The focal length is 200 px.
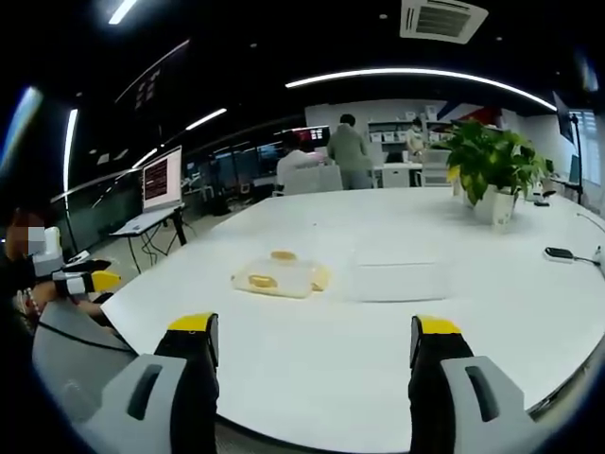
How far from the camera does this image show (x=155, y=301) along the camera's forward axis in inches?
13.37

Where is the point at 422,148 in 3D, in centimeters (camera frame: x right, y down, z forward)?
(245.8, -178.0, 365.6)

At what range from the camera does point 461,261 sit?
32.5cm

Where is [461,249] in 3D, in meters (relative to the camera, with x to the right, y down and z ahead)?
(0.350, 0.045, 0.365)

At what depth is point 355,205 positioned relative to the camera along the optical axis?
33.06 inches

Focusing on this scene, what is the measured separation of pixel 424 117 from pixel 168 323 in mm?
6538

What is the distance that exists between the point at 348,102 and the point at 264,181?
133.77 inches

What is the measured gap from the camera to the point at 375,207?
0.78 metres

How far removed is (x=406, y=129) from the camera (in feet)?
15.06

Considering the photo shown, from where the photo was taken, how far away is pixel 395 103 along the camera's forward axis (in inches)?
182.03

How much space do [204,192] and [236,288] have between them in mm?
5349

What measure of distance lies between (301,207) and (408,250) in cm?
62.8

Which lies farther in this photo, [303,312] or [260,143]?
[260,143]

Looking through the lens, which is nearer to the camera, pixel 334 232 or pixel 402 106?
pixel 334 232

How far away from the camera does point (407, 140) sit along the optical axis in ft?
12.49

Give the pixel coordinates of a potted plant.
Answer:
(487, 165)

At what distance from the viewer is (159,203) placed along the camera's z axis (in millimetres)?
717
